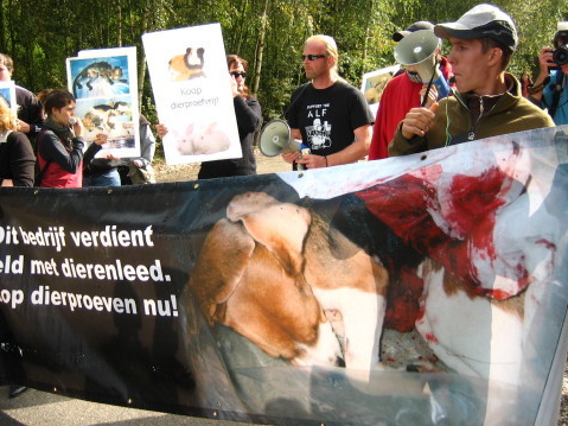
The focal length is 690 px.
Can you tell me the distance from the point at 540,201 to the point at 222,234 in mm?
1317

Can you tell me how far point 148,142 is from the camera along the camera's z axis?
679cm

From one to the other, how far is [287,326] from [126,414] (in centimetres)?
171

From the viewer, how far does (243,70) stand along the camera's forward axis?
5.91 m

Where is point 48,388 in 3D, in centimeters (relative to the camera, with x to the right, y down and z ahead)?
(-125, 93, 368)

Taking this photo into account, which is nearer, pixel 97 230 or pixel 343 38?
pixel 97 230

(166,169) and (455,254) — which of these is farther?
(166,169)

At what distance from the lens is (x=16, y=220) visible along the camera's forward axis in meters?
3.77

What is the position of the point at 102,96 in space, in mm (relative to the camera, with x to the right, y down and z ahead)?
(-1570, -1006, 5954)

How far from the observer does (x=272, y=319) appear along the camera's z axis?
292 cm

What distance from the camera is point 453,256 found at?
254 cm

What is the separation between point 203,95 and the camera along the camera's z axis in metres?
5.34

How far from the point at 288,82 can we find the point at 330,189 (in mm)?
25066

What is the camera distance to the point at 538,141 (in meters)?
2.46

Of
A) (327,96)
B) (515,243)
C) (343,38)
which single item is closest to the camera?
(515,243)

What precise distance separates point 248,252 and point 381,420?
0.87 meters

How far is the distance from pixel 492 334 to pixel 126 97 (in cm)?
431

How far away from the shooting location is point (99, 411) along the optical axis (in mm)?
4158

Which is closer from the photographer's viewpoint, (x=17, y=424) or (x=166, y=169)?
(x=17, y=424)

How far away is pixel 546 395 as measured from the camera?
2394 mm

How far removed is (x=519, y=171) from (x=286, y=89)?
25217 mm

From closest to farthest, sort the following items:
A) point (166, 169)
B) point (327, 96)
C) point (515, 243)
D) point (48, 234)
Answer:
1. point (515, 243)
2. point (48, 234)
3. point (327, 96)
4. point (166, 169)

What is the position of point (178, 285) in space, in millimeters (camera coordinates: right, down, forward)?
(-481, 330, 3156)
